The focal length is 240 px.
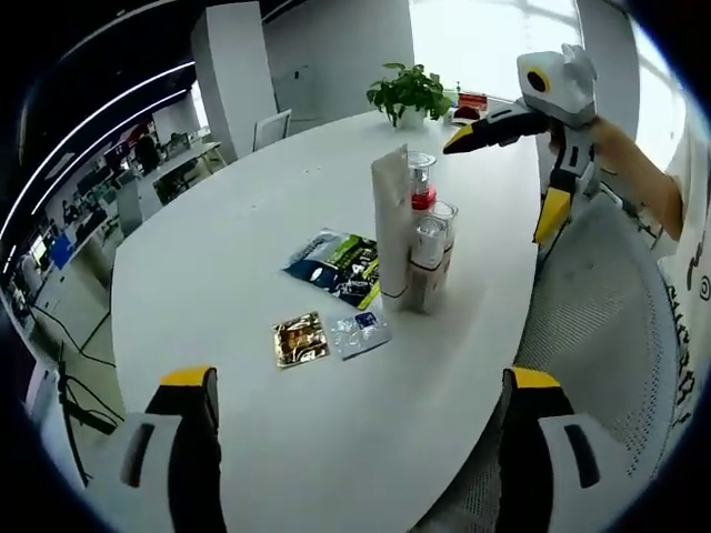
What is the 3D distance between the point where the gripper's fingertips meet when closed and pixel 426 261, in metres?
0.120

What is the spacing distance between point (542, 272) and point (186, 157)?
2849mm

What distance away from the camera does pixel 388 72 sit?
6.324ft

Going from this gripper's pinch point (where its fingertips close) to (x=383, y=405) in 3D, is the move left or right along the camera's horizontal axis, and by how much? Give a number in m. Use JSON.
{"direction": "right", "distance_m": 0.025}

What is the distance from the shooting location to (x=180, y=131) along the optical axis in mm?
3390

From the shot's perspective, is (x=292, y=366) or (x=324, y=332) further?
(x=324, y=332)

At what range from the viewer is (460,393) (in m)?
0.200

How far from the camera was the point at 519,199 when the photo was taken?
44.1 centimetres

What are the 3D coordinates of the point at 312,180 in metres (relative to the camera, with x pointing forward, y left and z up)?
(0.586, 0.128, 0.227)

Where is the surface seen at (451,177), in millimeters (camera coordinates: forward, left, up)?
(531, -228, 223)

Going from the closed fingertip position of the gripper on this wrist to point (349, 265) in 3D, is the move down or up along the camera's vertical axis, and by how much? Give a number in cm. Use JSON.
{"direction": "up", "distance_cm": 5.0}

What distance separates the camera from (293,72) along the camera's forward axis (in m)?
2.367

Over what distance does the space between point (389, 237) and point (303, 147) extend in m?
0.863

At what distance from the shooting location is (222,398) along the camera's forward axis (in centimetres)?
21.2

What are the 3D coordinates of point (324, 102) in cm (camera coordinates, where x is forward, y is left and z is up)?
(256.2, 48.2, 217.8)

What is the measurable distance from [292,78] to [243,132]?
1.182 m

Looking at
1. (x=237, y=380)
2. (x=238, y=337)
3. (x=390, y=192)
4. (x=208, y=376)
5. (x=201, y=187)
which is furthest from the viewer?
(x=201, y=187)

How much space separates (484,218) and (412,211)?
261 millimetres

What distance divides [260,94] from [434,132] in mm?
2530

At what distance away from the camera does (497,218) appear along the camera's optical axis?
15.53 inches

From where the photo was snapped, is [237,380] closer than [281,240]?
Yes

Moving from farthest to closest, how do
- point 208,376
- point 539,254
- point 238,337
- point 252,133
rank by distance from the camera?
1. point 252,133
2. point 539,254
3. point 238,337
4. point 208,376

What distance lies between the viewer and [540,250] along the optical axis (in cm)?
32.5

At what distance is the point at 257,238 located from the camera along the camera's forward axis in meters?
0.426

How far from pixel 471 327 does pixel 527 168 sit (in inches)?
26.20

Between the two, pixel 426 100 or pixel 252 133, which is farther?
pixel 252 133

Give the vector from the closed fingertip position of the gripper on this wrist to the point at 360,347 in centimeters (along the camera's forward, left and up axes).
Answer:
(12.6, -0.2, -4.0)
